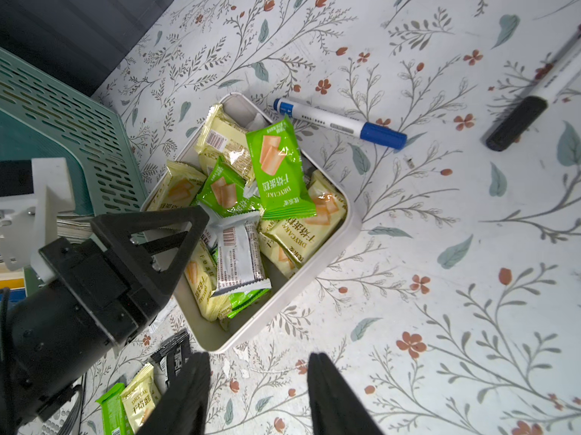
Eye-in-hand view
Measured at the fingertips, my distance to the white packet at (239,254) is 15.0 cm.
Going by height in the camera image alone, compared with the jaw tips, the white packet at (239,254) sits higher.
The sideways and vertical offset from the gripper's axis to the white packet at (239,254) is 2.2 cm to the left and 4.6 cm down.
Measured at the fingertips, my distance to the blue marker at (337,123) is 22.5 cm.
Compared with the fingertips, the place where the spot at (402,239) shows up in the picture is higher.
